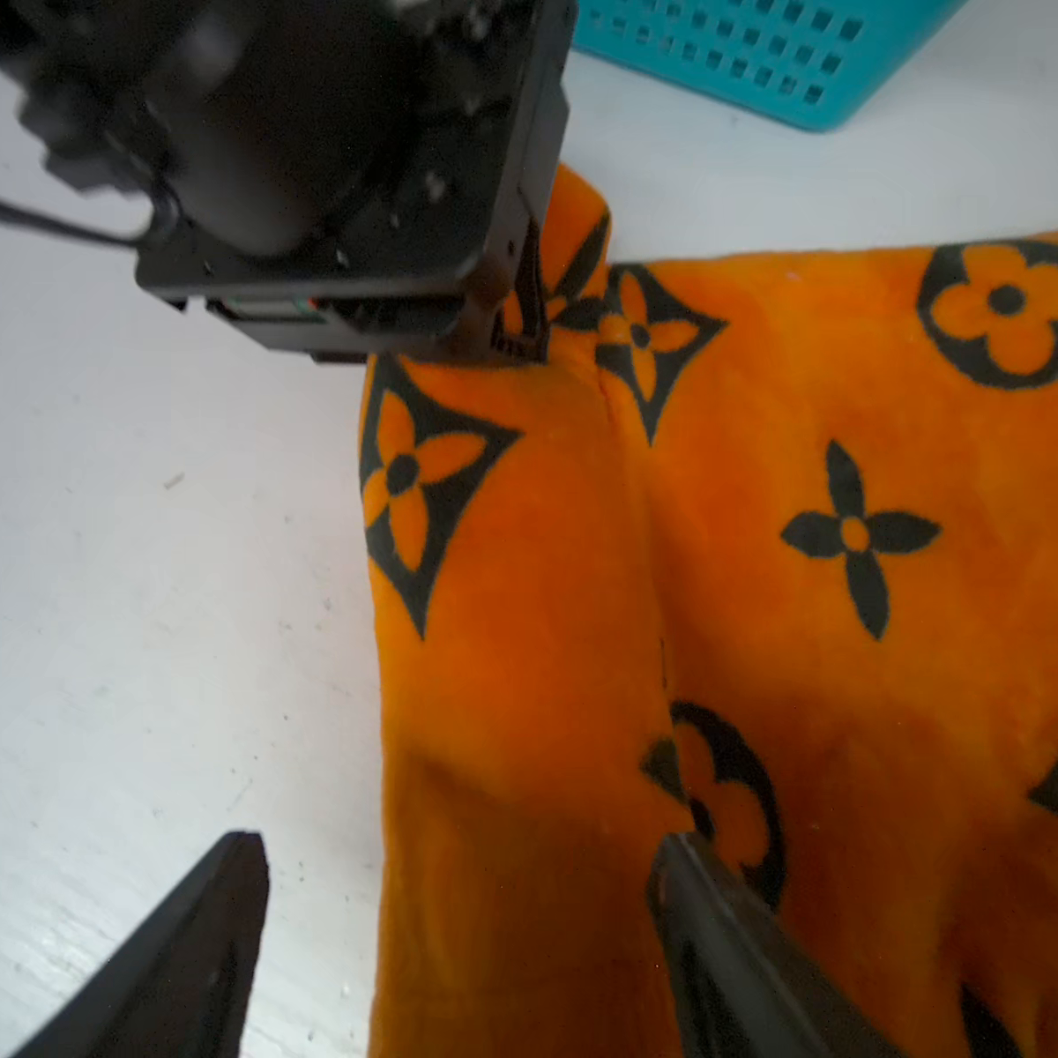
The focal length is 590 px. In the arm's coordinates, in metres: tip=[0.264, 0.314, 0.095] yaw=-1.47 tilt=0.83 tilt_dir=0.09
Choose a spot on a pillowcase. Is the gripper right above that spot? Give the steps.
Pillowcase: pixel (890, 549)
Spot straight below the gripper: (454, 845)
Gap right in the image ≈ 0.139 m
Gap up in the image ≈ 0.076 m
Image right, in the arm's axes = (cos(yaw), sin(yaw)) = (cos(-1.47), sin(-1.47)) = (0.101, -0.995)
Image up, in the arm's axes = (-sin(yaw), cos(yaw)) = (0.995, 0.101)
Move = gap right × image right + gap up × image up = 0.139 × (0.101, -0.995) + 0.076 × (0.995, 0.101) = (0.090, -0.131) m
Goal = tip + move = (0.264, 0.314) + (0.090, -0.131) = (0.354, 0.183) m
Distance to move = √(0.090² + (-0.131)²) = 0.159 m
Lined up (within 0.02 m)? 0.159 ≥ 0.02, so no
